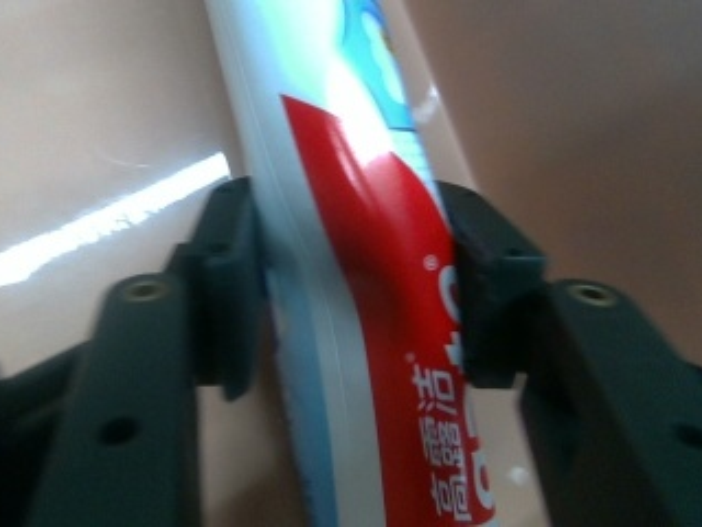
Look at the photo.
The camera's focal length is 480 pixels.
> Tell which is farther away: the point at [352, 227] or the point at [104, 321].
The point at [352, 227]
> How far into the scene is the point at [161, 466], counting from the camera?
1.8 inches
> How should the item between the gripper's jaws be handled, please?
Grip it gently, without squeezing hard.
> Work out which of the point at [437, 95] and the point at [301, 203] is closer to the camera.
The point at [301, 203]
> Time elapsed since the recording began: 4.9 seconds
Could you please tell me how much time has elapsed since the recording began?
4.9 seconds have elapsed since the recording began.
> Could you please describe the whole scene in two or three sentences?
A long red, white and blue toothpaste package with white Chinese lettering lies between the two dark jaws of a gripper. Behind it is a smooth, shiny beige surface with a bright streak of reflected light on the left. The picture is somewhat blurry.
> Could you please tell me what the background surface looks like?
Smooth, glossy and beige.
> Is the separation between the toothpaste tube @ [371, 288] and the camera under 7 inches? Reply YES or NO.
YES
